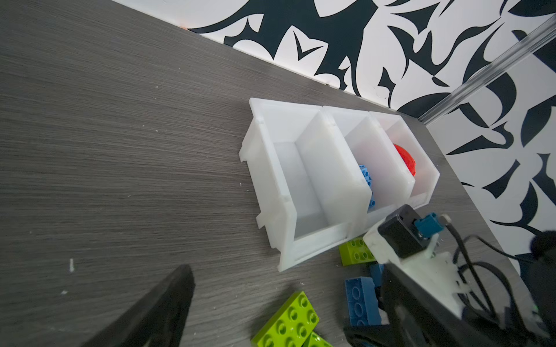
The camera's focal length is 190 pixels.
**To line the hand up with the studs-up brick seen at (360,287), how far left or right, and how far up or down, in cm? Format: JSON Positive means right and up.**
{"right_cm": 9.5, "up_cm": -14.7}

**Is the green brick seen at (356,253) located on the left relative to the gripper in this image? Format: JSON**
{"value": false}

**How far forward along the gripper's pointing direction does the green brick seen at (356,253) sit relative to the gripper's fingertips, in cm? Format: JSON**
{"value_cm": 12.2}

